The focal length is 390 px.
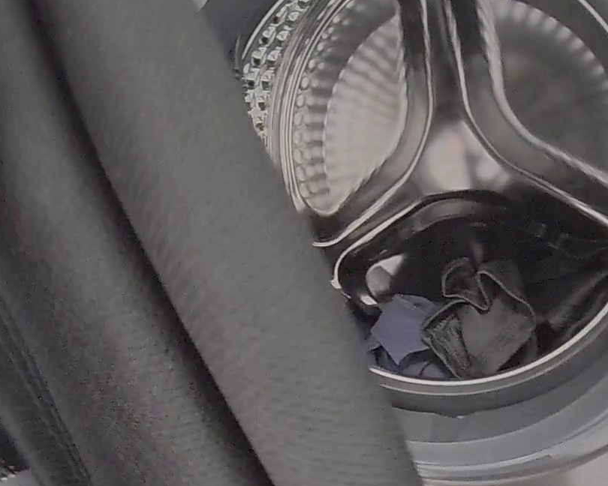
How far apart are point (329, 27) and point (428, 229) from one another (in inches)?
11.16

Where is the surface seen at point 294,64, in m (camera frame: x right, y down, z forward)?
(-0.012, -0.231, 0.492)

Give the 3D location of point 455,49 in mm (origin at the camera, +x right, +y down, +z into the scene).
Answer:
(159, -210, 388)

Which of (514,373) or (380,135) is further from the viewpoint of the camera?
(380,135)

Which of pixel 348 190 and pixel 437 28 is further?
pixel 348 190

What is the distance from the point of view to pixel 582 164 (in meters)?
0.353

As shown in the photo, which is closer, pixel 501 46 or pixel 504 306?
pixel 504 306

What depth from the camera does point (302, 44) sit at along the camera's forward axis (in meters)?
0.482

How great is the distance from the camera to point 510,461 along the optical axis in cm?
17.2

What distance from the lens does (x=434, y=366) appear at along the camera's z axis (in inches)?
11.13

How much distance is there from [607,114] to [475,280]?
0.788ft

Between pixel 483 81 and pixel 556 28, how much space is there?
9.7 centimetres

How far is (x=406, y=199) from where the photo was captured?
460 mm

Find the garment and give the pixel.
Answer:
(177,259)

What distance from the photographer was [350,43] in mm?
472

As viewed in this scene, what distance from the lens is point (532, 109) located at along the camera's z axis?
36.4cm

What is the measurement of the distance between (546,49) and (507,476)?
0.397 metres

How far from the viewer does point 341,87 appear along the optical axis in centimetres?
49.0
